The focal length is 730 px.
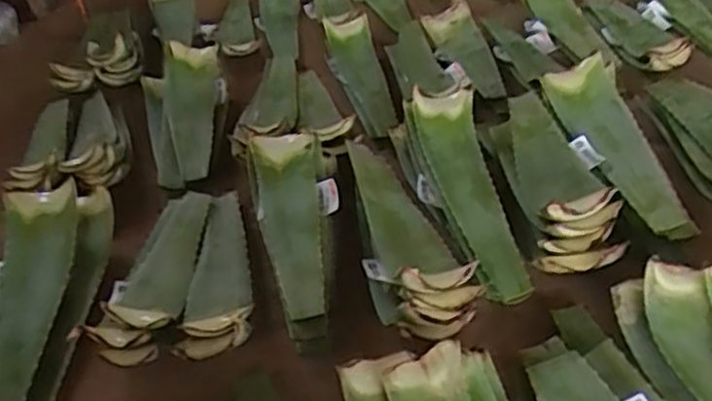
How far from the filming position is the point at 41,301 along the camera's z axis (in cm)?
111.2

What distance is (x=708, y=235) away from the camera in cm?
114.4

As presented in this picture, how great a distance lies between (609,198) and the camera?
104.8cm

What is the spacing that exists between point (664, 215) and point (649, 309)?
200 millimetres

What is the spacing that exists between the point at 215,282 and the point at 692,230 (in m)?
0.734

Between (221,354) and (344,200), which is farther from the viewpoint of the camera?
(344,200)

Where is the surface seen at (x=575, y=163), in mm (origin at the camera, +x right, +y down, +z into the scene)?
(344, -59, 1139)

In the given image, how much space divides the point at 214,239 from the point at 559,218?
57.1 centimetres

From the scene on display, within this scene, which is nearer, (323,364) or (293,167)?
(323,364)

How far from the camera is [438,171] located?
4.149 feet

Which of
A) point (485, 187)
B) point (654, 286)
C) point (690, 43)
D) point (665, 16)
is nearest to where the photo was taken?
point (654, 286)

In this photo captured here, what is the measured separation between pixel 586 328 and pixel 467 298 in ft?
0.657

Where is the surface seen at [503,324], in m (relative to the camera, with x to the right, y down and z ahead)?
(0.225, 0.189, 1.108)

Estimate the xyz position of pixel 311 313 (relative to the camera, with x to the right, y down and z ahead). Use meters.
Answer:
(-0.062, 0.159, 1.021)

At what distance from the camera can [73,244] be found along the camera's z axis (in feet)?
4.118

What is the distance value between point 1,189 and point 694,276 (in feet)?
3.940

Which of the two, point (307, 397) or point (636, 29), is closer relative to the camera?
point (307, 397)

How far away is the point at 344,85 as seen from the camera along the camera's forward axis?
1.693 m

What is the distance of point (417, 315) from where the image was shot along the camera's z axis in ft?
3.231

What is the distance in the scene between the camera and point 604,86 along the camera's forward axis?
1244mm

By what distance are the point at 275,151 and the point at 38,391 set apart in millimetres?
522

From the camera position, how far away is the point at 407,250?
109.0 cm

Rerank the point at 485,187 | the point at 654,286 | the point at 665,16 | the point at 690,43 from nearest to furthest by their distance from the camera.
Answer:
the point at 654,286
the point at 485,187
the point at 690,43
the point at 665,16
